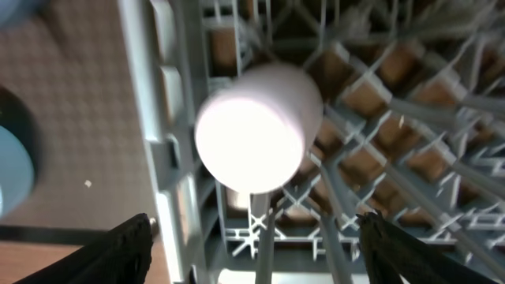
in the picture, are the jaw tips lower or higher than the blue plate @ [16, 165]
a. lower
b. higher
a
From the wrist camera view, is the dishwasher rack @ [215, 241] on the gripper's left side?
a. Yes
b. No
a
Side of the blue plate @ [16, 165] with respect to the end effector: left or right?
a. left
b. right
a
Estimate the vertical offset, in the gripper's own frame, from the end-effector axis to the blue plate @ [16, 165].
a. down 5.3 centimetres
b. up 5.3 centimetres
a
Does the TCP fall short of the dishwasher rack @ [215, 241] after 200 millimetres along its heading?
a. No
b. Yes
a
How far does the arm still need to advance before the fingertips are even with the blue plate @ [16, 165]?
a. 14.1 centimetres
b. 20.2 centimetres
a
